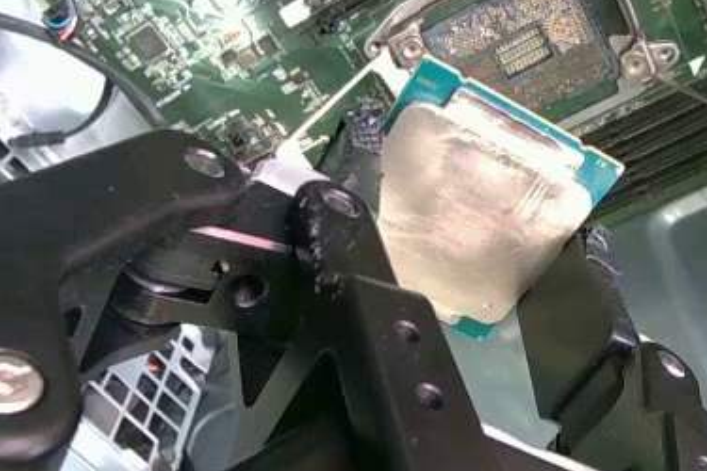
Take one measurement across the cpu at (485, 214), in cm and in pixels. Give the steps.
Real size ≈ 3.9 cm
Opposite edges: (381, 154), (554, 254)
Size in the image = sqrt((554 - 381)^2 + (254 - 154)^2) = 200 px
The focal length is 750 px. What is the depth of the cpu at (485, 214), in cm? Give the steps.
Depth = focal length * real size / size in the image = 750 * 3.9 / 200 = 14.6 cm
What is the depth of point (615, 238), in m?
0.32
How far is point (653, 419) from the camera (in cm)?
10.4
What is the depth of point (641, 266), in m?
0.30
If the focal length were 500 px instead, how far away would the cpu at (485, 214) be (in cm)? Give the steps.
Depth = focal length * real size / size in the image = 500 * 3.9 / 200 = 9.8 cm
